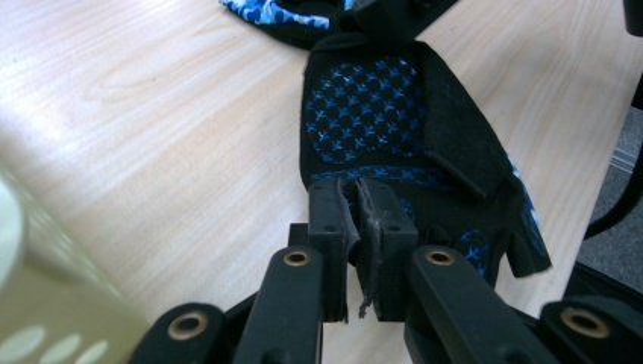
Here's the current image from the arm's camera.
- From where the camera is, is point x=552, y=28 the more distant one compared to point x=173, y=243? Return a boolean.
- True
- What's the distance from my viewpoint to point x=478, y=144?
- 3.8 inches
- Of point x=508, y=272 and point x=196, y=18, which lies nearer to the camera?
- Point x=508, y=272
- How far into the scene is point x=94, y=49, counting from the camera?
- 8.6 inches
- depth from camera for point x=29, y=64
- 8.1 inches
